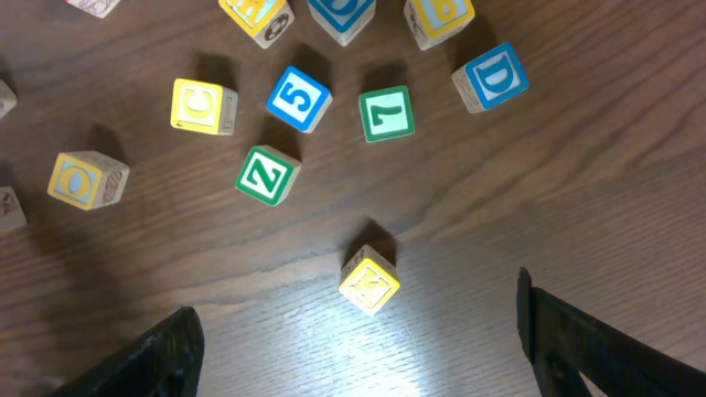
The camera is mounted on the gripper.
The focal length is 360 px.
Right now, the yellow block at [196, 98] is 18.4 centimeters from the gripper tips.
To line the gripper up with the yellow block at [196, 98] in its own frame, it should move 9.5 centimeters to the left and 3.5 centimeters up.
